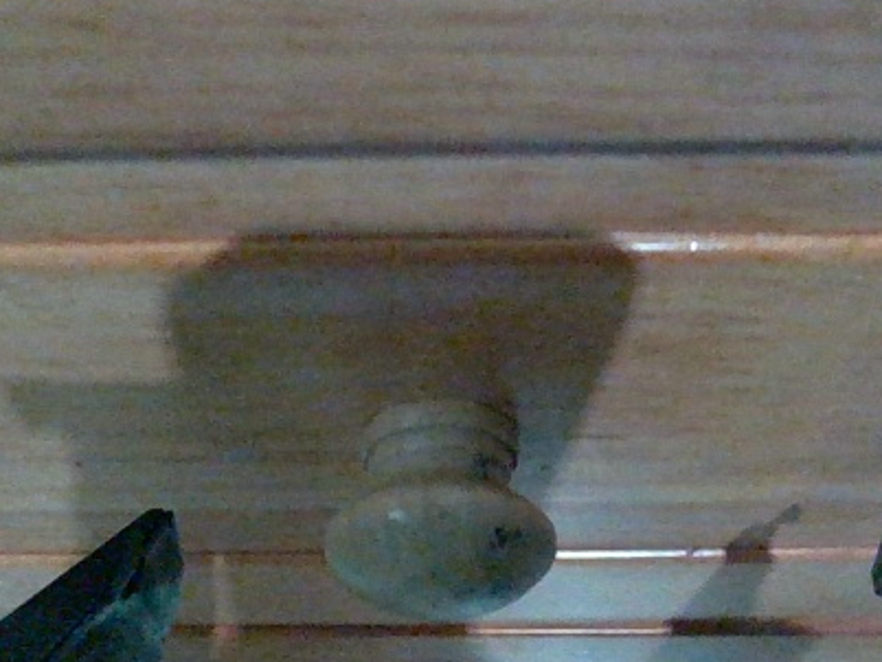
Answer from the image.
* **the small round knob located at [439, 544] grasp width (millimeters):** 19
